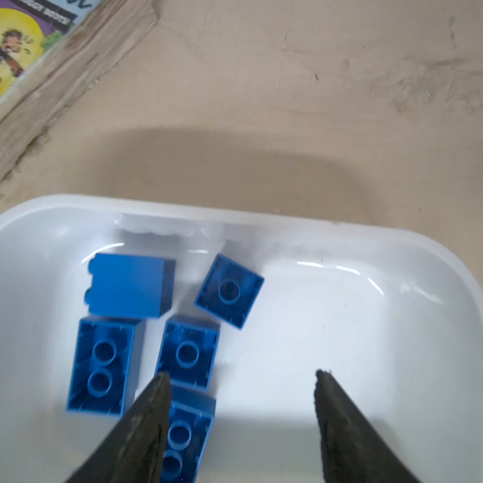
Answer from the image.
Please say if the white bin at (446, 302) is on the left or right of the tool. Right, as far as I can tell.
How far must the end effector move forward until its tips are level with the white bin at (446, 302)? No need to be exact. The white bin at (446, 302) is 0.05 m ahead.
